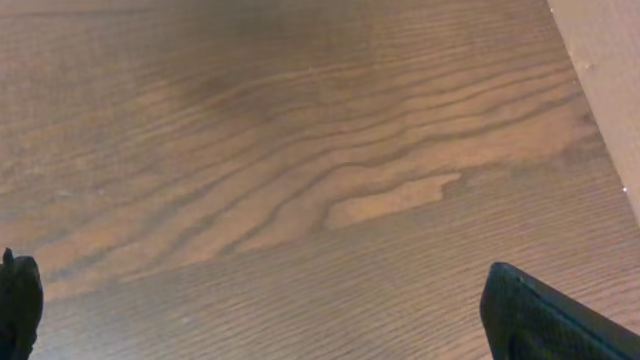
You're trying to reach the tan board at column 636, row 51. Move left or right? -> Right.
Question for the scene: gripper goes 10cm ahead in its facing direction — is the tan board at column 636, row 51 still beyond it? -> Yes.
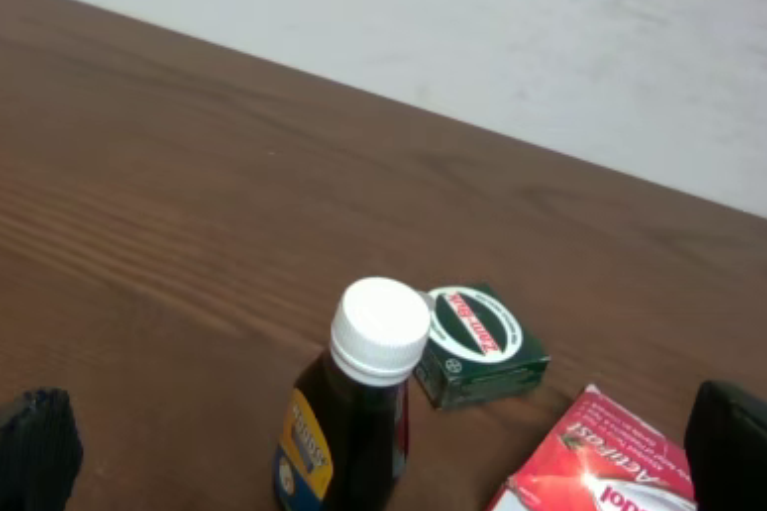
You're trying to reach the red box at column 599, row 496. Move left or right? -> Right.
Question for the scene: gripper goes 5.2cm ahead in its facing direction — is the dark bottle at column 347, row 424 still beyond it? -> Yes.
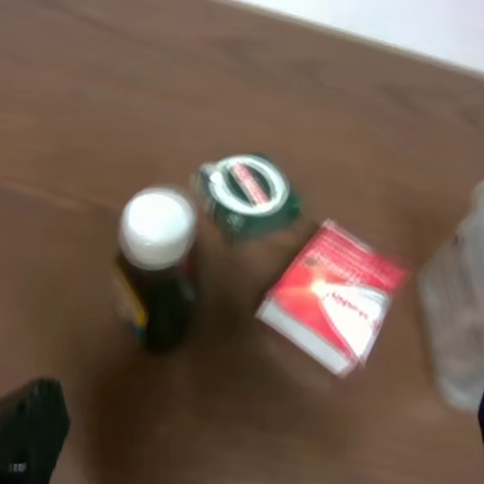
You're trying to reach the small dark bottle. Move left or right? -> Left.
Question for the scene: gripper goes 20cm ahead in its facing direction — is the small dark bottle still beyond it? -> No.
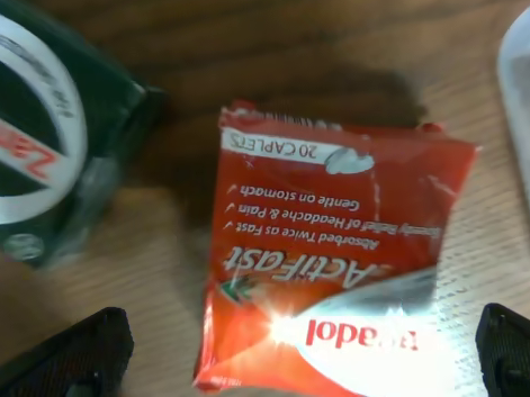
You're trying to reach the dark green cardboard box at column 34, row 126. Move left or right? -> Left.
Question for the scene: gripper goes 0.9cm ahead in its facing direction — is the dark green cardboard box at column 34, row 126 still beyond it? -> Yes.
